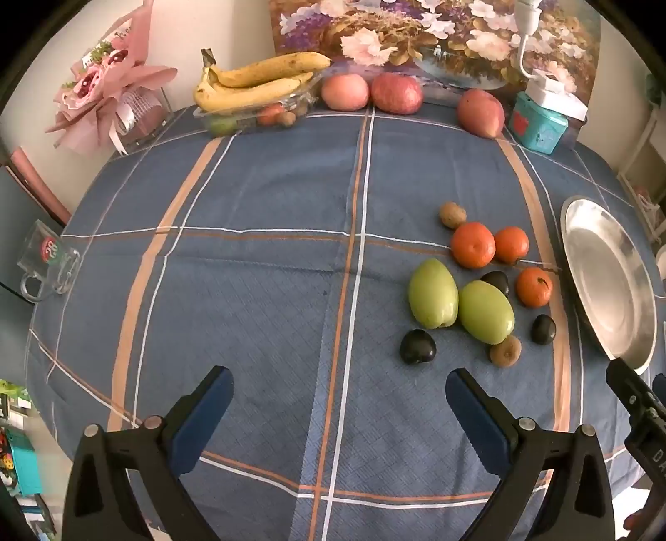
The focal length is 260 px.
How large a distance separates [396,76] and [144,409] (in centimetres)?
51.2

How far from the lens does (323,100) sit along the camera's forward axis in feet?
1.035

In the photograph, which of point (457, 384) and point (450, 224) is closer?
point (457, 384)

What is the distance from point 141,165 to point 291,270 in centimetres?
40.5

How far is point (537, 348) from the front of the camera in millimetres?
172

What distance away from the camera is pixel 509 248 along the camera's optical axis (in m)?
0.187

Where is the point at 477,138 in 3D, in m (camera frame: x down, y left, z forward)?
(-0.221, -0.203, 0.281)

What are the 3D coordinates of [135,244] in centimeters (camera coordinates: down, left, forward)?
(-6.1, 25.6, 24.9)

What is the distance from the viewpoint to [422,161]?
0.853 ft

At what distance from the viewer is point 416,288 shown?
17.5cm

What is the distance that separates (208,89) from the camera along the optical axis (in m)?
0.261

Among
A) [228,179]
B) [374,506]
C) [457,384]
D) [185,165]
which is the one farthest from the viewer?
[185,165]

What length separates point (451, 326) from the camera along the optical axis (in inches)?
7.39

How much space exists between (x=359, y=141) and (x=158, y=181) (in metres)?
0.300

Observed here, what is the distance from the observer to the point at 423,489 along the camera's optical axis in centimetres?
13.9

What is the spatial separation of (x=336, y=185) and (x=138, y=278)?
24.6cm

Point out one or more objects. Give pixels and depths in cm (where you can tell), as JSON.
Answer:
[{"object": "glass mug", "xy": [48, 266]}, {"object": "empty steel plate", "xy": [607, 279]}, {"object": "back wall stand bananas", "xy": [258, 81], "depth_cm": 27.4}, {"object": "teal box", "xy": [539, 123]}, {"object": "pink bouquet", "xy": [108, 96]}]

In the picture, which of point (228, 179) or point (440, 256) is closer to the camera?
point (440, 256)
